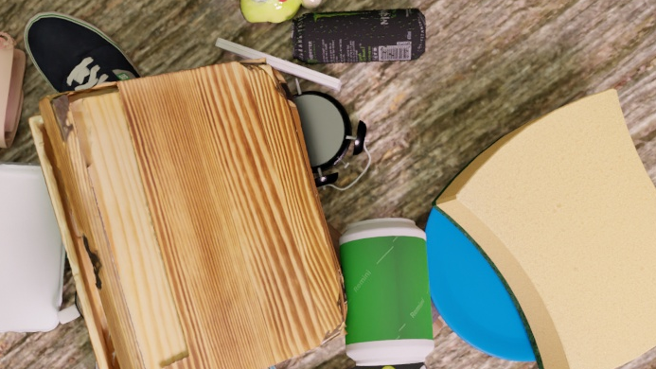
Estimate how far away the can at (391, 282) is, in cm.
87.1
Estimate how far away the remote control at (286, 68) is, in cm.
92.2
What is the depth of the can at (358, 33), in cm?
90.6
